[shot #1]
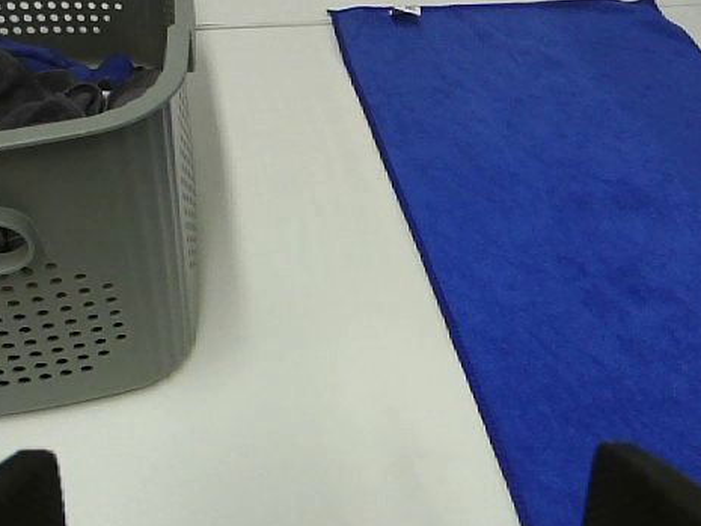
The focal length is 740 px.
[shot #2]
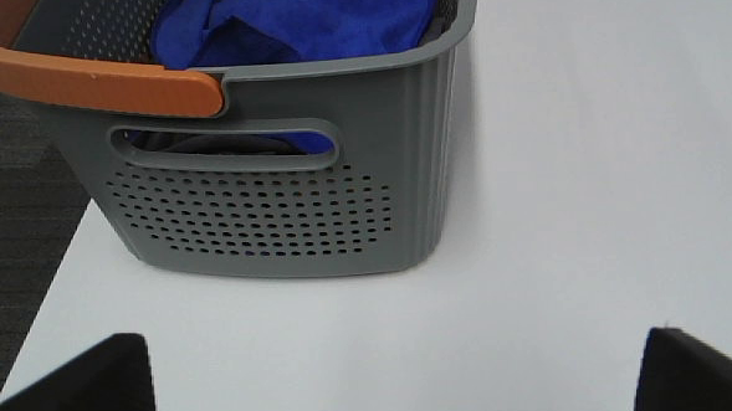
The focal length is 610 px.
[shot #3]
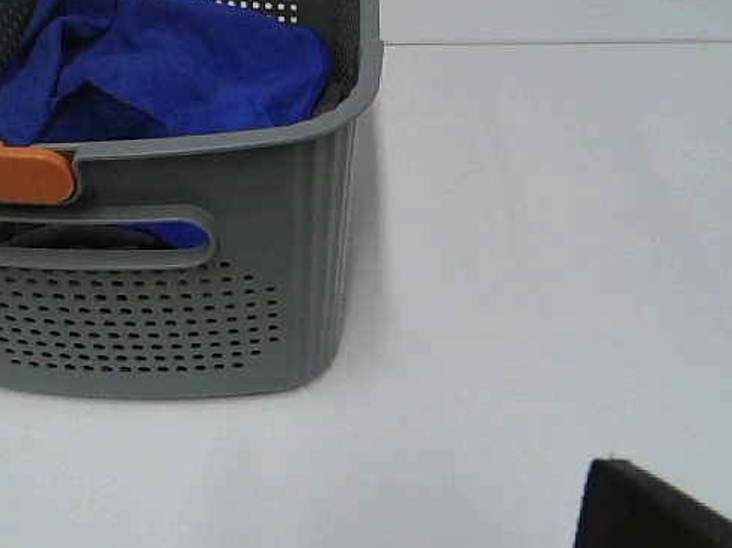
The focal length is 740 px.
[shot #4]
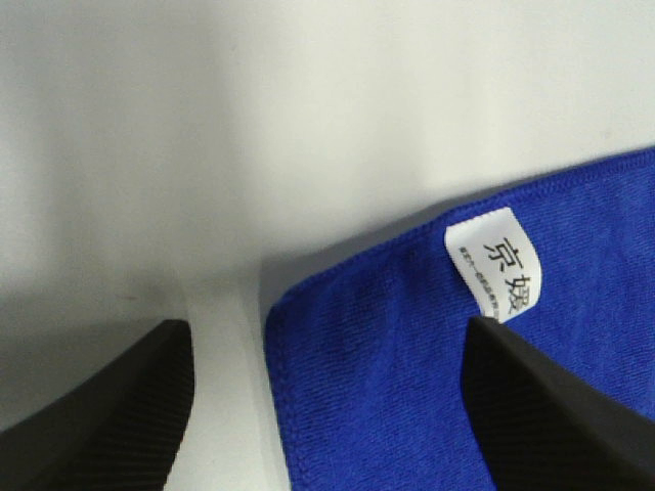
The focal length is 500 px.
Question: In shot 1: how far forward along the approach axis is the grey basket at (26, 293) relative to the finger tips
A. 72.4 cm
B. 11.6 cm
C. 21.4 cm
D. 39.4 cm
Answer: C

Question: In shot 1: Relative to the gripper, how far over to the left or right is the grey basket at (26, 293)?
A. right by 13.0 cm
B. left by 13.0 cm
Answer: B

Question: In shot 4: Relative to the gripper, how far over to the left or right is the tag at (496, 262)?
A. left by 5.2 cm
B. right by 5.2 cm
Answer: B

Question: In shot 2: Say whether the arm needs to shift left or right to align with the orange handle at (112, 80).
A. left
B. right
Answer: A

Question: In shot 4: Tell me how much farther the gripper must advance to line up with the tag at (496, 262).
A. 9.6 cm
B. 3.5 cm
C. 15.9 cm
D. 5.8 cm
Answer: B

